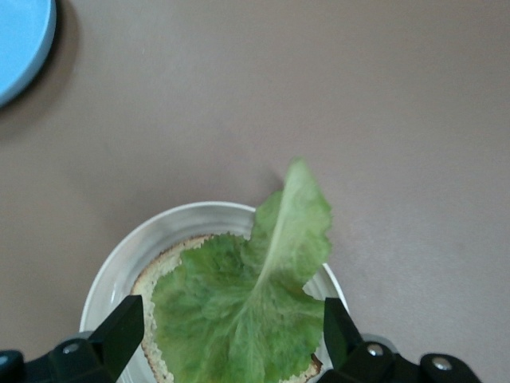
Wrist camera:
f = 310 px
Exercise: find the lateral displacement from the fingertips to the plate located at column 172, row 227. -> 5.4 cm to the left
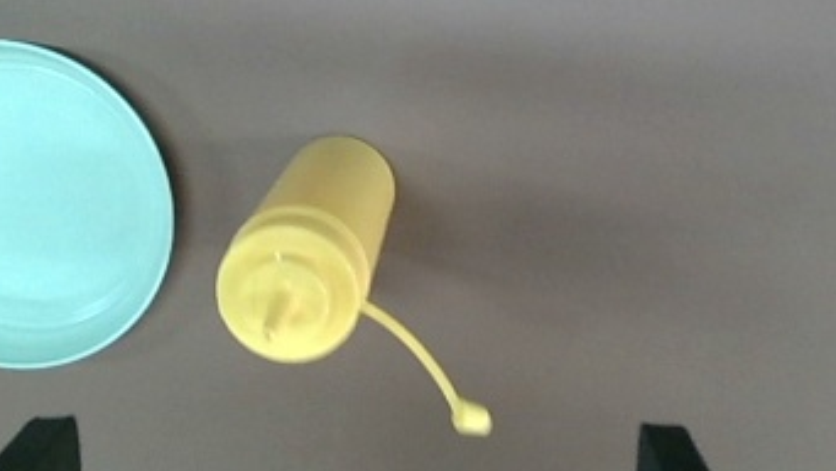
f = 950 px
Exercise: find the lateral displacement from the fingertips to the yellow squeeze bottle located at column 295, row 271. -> 4.3 cm to the left
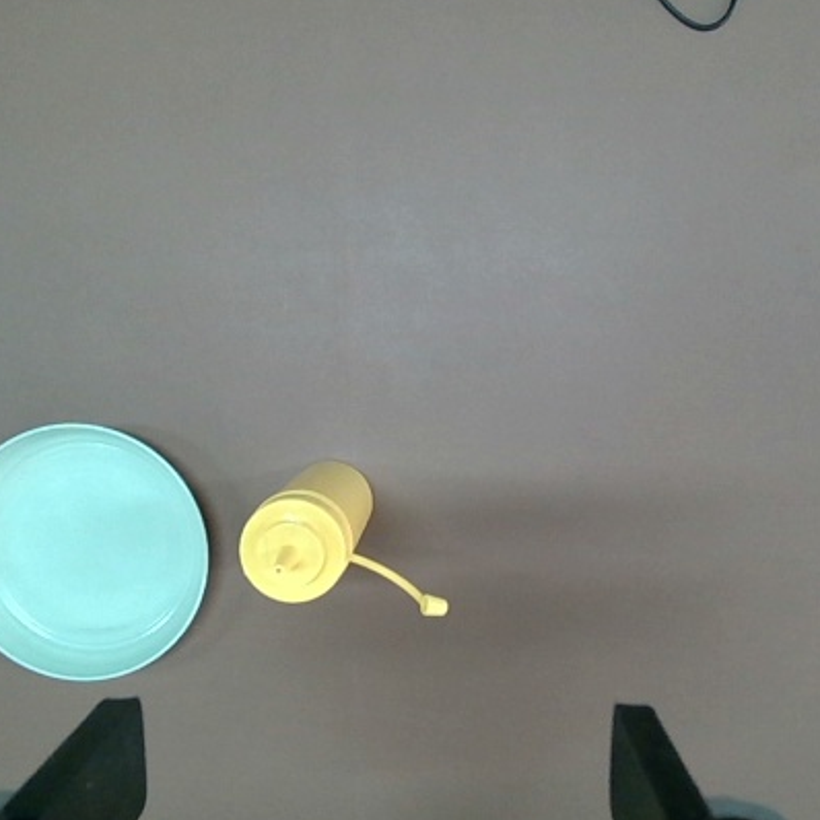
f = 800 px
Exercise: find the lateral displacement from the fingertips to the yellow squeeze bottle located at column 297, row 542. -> 6.5 cm to the left
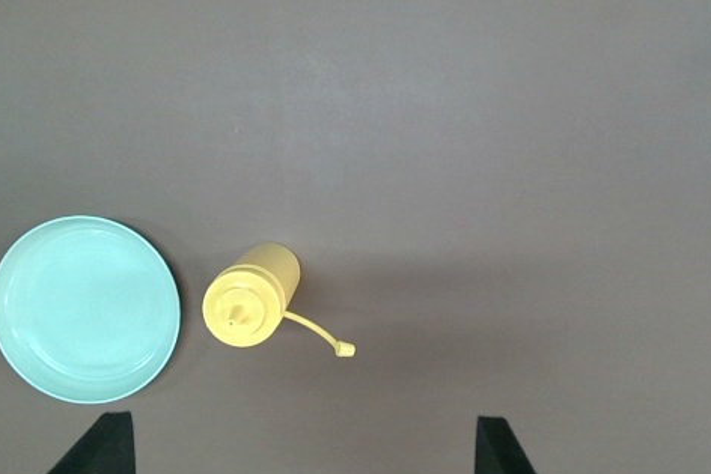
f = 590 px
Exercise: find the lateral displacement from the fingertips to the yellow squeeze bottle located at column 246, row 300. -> 6.5 cm to the left
